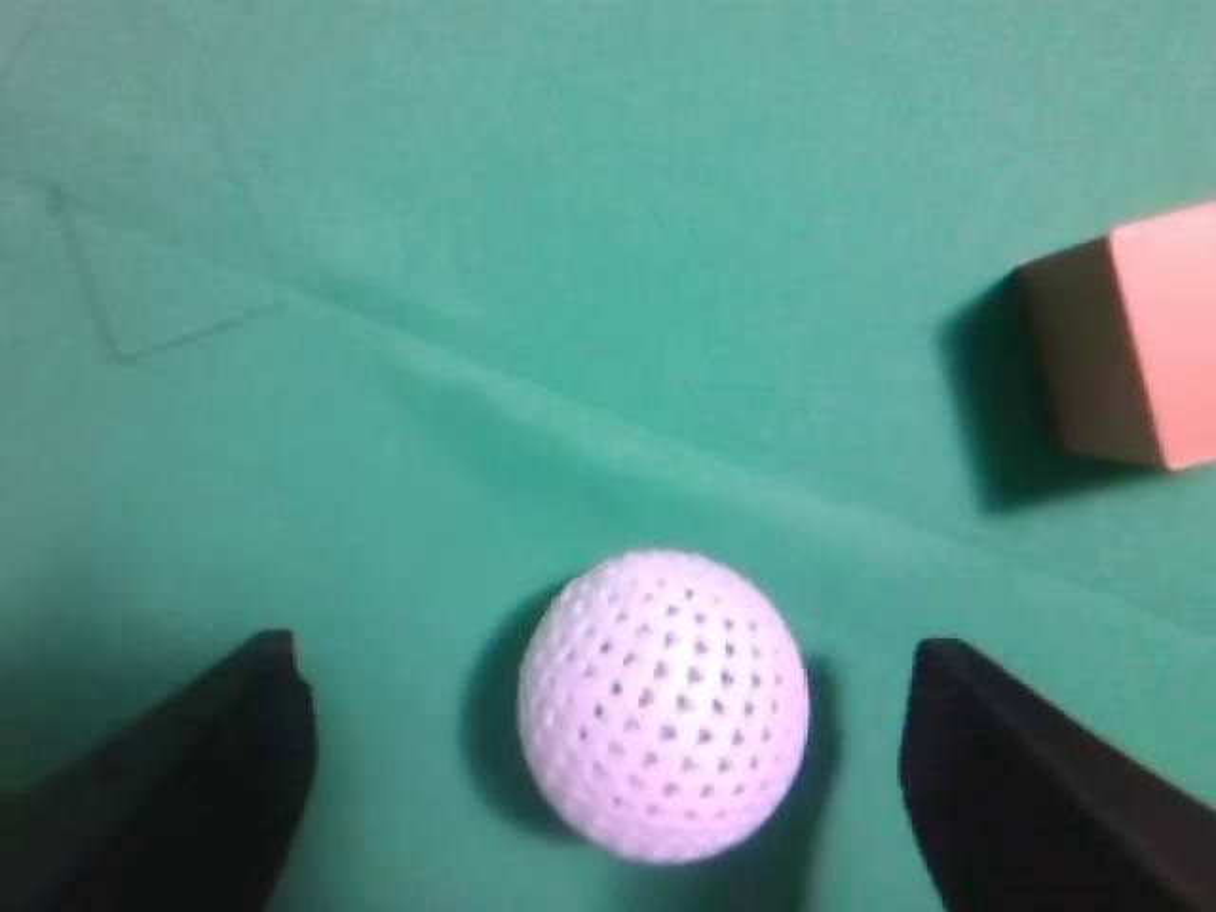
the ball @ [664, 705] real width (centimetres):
4.2
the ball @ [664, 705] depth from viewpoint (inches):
4.8
